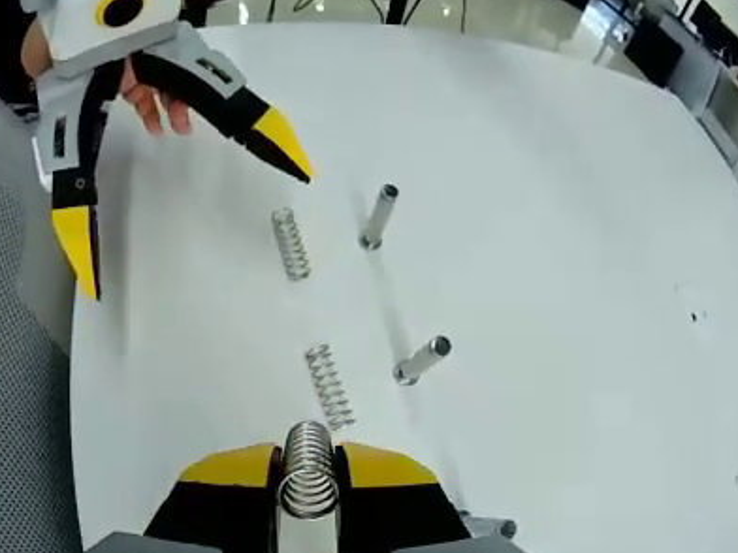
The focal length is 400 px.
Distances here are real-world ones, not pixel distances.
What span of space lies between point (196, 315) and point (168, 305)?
0.069 ft

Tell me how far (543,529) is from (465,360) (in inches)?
5.36

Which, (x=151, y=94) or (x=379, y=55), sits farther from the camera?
(x=379, y=55)

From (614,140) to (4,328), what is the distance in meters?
0.701

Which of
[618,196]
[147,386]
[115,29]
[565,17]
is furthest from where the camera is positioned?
[565,17]

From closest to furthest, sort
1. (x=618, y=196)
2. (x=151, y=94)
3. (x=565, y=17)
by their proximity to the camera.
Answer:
(x=151, y=94), (x=618, y=196), (x=565, y=17)

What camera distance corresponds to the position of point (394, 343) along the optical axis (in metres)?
0.257

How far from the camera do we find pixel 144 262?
9.71 inches

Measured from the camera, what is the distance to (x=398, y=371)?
0.813 feet

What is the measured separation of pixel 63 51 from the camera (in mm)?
127

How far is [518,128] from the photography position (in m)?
0.417

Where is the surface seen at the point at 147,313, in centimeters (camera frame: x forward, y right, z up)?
(23.0, -14.3, -2.5)

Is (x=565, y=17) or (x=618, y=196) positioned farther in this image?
(x=565, y=17)

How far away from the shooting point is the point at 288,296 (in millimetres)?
258

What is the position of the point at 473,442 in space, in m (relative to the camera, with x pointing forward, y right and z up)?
(0.235, 0.070, -0.105)

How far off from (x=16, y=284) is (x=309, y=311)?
20.7 centimetres

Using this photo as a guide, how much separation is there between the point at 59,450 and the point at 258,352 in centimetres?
16.3

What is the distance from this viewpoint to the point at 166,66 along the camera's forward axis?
186mm

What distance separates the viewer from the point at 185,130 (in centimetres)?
24.1

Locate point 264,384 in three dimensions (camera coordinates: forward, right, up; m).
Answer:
(0.226, -0.061, -0.065)

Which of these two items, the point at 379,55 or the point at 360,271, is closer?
the point at 360,271

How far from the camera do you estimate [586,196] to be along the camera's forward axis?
38.7 centimetres

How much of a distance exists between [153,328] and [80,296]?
0.066 metres
